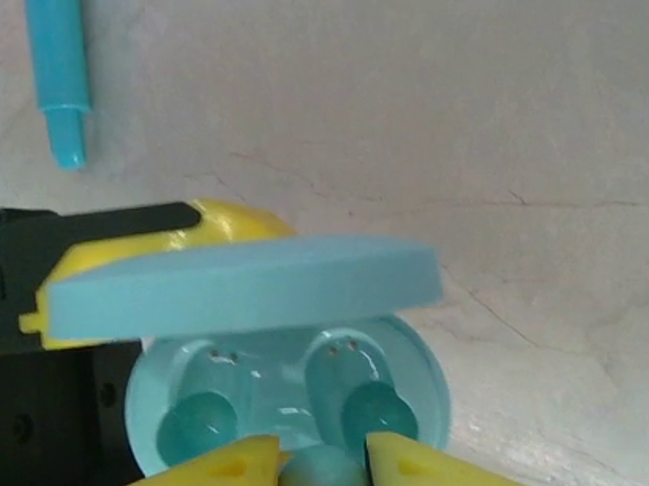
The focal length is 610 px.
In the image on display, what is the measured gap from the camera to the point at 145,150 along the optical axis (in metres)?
0.36

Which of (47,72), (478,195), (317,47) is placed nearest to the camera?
(478,195)

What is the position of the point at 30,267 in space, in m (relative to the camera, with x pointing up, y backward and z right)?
(-0.005, -0.117, -0.057)

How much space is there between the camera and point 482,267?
23.0cm

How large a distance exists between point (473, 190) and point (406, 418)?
14.1cm

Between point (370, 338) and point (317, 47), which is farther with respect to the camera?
point (317, 47)

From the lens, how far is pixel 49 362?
14.6 centimetres

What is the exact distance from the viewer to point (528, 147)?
0.710 ft

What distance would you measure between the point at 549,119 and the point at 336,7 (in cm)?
10.8

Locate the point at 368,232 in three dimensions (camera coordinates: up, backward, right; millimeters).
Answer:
(4, -262, 19)

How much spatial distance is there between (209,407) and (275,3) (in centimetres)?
22.6

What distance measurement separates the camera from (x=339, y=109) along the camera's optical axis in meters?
0.27

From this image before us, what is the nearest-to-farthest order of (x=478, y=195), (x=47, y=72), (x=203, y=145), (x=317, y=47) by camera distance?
1. (x=478, y=195)
2. (x=317, y=47)
3. (x=203, y=145)
4. (x=47, y=72)

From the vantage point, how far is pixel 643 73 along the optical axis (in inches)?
7.57

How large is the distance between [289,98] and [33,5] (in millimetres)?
200

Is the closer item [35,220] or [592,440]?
[35,220]

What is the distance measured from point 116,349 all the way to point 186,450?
6.2 cm

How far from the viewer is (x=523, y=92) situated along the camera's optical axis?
217 mm

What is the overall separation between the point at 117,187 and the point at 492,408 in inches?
10.23

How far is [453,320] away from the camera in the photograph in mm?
239

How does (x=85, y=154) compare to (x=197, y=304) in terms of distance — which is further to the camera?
(x=85, y=154)

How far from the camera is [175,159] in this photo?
0.34m

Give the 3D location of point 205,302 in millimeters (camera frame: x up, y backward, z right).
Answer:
(-7, -76, -15)
